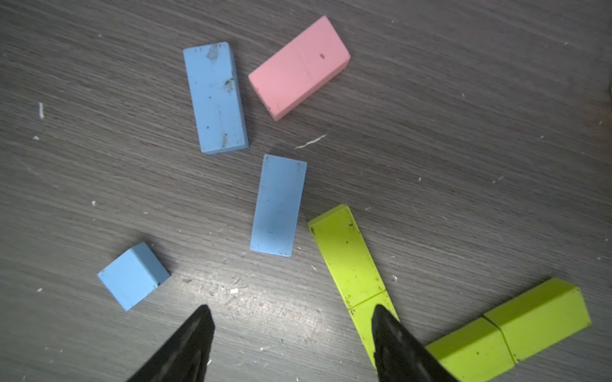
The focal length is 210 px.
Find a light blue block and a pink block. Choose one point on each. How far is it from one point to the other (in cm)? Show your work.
Light blue block: pixel (209, 60), depth ≈ 13.1 cm
Pink block: pixel (315, 56), depth ≈ 12.9 cm
Offset across the image ≈ 6.5 cm
Depth offset = 13.1 − 12.9 = 0.2 cm
Straight-line distance = √(offset across the image² + depth offset²) = √(6.5² + 0.2²) = 6.5 cm
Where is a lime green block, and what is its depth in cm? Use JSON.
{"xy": [542, 316], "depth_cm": 14.5}
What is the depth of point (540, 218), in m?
0.156
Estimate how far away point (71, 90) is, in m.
0.147
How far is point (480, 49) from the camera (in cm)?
14.8
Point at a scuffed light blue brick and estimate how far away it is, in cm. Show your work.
Pixel: (134, 275)
Edge pixels: (119, 256), (148, 293)
Apparent size = √((148 − 119)² + (293 − 256)²) = 47 px
Actual size ≈ 2.9 cm
Distance from the camera = focal length × actual size ÷ apparent size = 210 × 2.9 ÷ 47 = 13.0 cm
